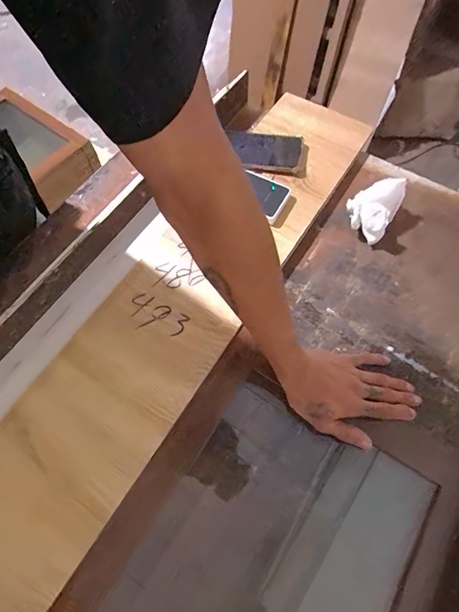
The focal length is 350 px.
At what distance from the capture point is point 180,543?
1.405 ft

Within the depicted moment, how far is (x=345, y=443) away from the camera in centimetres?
42.0

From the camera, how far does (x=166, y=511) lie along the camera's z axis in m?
0.443

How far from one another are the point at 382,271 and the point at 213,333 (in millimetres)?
264

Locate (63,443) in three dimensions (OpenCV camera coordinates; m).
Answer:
(-0.200, 0.166, 0.422)

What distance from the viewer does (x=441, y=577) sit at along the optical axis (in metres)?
0.358

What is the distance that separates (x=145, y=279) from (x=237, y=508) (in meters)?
0.326

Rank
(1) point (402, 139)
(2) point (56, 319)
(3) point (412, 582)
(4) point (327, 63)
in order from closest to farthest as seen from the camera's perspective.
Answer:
(3) point (412, 582)
(2) point (56, 319)
(4) point (327, 63)
(1) point (402, 139)

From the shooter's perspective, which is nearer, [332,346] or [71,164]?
[332,346]

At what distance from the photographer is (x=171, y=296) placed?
1.623ft

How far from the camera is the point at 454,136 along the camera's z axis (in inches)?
47.82

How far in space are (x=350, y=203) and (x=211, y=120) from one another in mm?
360

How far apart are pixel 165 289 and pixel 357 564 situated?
41.0 cm

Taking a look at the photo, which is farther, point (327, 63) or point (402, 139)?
point (402, 139)

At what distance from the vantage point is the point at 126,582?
40.4 centimetres

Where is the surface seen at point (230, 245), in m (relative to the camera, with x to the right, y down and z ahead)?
(0.000, -0.051, 0.298)

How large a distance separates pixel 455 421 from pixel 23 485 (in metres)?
0.519

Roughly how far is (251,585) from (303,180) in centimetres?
55.8

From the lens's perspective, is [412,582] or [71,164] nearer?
[412,582]

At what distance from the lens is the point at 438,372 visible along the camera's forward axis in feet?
1.507

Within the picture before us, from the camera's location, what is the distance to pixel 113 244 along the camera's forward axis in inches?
20.67

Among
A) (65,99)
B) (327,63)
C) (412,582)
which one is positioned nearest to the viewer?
(412,582)

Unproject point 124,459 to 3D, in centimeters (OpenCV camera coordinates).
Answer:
(-12.4, 18.1, 41.4)
